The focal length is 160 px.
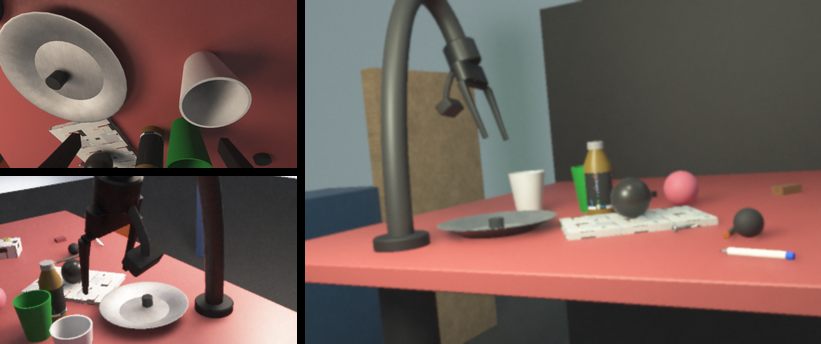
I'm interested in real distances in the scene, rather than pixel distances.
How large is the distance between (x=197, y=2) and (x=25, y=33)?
0.240 meters

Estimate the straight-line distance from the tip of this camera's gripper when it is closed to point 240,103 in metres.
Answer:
0.133

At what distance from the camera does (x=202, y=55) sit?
21.4cm

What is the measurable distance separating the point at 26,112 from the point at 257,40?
1.504ft

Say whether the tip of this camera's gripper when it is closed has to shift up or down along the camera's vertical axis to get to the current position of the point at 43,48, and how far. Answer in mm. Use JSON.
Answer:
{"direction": "up", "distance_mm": 93}

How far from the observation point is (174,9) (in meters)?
0.201

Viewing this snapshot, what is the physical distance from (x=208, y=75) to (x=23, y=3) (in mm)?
258

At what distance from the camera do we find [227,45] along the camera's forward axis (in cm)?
22.1

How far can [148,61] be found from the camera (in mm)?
249

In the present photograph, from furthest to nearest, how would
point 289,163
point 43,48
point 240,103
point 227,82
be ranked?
point 289,163, point 43,48, point 227,82, point 240,103

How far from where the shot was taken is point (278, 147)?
1.099 ft

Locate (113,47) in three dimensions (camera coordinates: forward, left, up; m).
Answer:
(0.240, 0.053, 0.056)

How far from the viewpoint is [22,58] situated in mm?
258

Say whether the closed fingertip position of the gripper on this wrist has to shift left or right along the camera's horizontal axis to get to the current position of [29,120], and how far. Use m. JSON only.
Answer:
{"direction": "left", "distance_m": 0.280}

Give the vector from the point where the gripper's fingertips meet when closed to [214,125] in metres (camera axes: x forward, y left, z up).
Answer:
(0.092, -0.081, -0.013)

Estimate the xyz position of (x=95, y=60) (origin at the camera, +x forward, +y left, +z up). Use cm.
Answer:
(25.2, 8.3, 3.7)

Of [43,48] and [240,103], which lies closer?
[240,103]

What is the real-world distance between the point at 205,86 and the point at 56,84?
9.32 inches

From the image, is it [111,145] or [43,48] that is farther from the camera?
[111,145]

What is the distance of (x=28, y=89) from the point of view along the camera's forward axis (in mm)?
289

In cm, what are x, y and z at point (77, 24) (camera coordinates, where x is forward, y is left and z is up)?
(20.3, 9.1, 7.6)

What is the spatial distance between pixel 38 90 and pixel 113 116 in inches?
5.74

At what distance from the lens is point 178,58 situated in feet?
0.789

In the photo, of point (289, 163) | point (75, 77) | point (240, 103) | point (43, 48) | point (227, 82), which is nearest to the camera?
point (240, 103)

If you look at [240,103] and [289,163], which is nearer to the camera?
[240,103]

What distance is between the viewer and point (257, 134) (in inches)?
12.54

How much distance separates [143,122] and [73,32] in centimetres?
21.3
